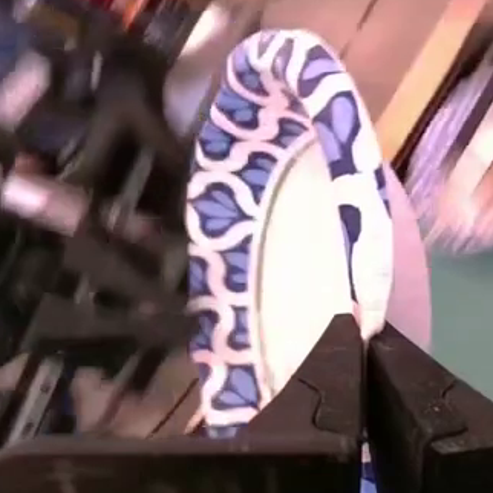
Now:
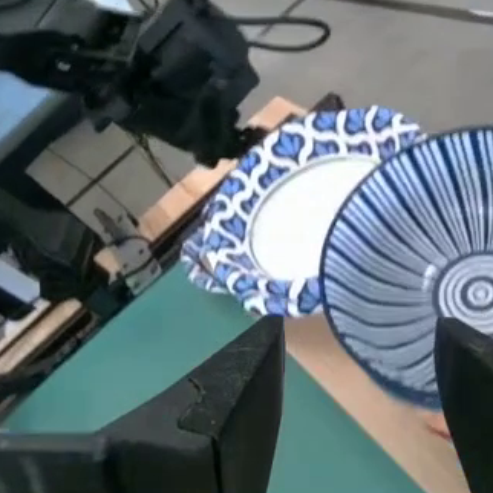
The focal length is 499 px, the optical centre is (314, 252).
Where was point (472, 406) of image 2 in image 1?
on the gripper
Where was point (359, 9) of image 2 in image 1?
out of view
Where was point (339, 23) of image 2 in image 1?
out of view
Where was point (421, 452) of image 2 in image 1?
out of view
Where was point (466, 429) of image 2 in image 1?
on the gripper
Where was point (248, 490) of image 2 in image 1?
on the gripper
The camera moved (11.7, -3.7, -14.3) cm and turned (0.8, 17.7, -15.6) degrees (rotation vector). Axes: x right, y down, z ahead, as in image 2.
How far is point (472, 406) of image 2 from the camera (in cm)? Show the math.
In image 1: it moves with the camera, so can't triangulate
Depth: about 8.4 cm
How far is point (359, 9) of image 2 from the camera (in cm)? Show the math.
In image 1: out of view, so can't triangulate
Depth: about 254.8 cm
